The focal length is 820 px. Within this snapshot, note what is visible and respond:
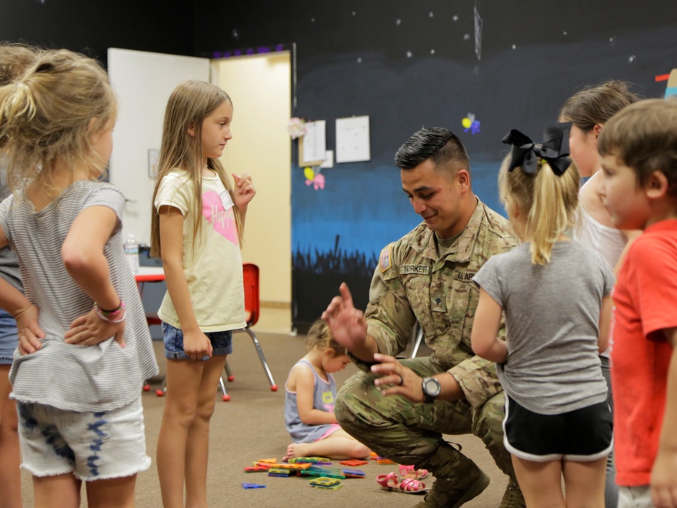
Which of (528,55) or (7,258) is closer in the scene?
(7,258)

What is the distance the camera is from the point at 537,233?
182cm

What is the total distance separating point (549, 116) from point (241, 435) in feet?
11.3

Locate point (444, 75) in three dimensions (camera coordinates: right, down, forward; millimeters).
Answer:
(826, -1391, 6404)

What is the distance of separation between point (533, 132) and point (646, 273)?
494 centimetres

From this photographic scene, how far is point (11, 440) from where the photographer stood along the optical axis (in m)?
2.24

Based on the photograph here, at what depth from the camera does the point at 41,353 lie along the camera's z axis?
64.8 inches

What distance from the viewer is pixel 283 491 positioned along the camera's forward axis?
9.73 ft

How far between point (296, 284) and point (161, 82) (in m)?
2.12

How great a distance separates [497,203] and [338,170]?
1.48 metres

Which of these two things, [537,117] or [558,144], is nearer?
[558,144]

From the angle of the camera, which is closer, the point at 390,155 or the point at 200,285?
the point at 200,285

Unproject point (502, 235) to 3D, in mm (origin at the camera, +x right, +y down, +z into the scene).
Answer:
(498, -57, 2487)

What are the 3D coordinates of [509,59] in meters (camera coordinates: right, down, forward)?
(1.28, -1.45, 6.12)

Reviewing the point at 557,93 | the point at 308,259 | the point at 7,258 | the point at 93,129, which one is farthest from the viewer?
the point at 308,259

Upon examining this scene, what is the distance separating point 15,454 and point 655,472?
1734 mm

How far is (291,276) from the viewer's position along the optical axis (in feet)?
23.9

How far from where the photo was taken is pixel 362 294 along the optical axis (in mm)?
6800

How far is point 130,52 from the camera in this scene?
22.9 ft

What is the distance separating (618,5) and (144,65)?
3859 mm

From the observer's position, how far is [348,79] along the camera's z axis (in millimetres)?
6886

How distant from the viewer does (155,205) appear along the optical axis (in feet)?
7.73

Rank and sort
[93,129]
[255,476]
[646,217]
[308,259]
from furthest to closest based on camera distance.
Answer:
[308,259]
[255,476]
[93,129]
[646,217]
